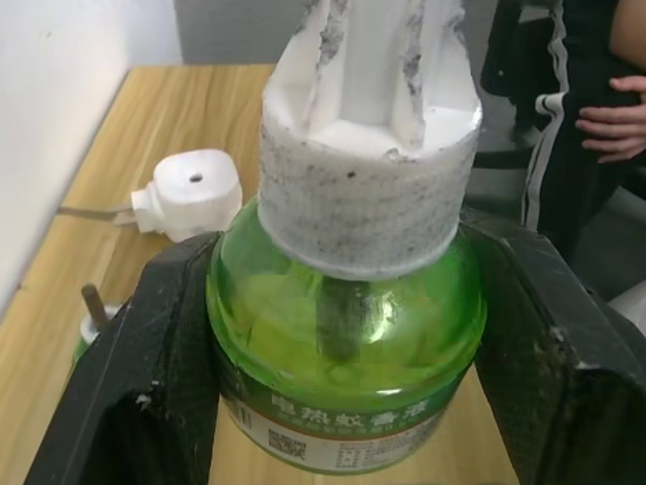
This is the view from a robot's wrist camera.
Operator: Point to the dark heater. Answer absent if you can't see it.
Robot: absent
Operator: How far is the mosquito repellent heater from me, looking through this camera? (Unit: meters) Answer in a sentence. Answer absent if you can't see it.
Robot: The distance from the camera to the mosquito repellent heater is 0.326 m.
